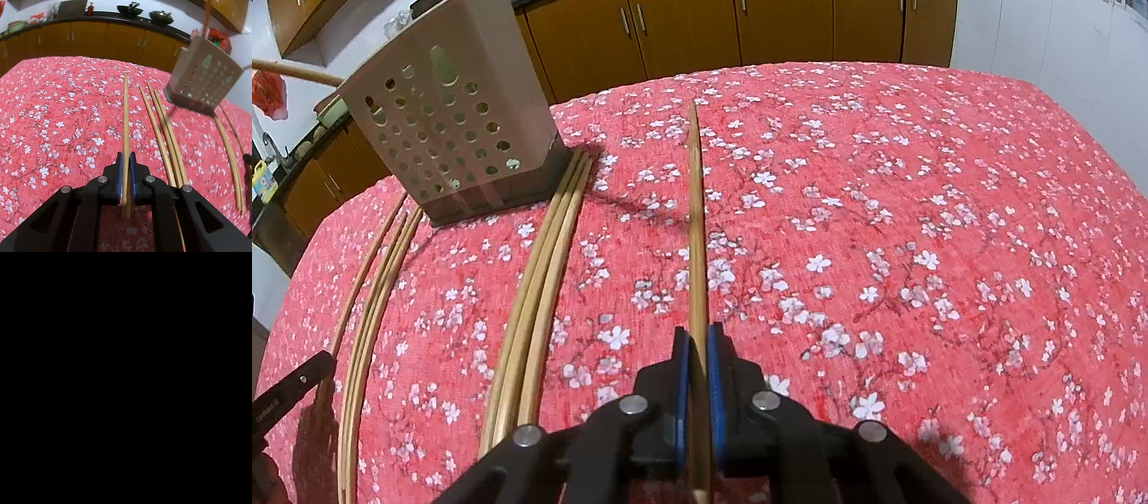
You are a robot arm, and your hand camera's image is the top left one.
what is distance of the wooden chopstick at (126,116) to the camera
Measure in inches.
The camera is 6.6 inches from the wooden chopstick at (126,116).
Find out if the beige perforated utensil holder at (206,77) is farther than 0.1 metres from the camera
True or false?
True
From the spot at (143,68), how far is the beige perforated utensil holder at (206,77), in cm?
17.9 centimetres or so.
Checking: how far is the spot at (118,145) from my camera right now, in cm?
Its depth is about 13.9 centimetres.
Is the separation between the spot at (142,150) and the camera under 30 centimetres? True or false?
True
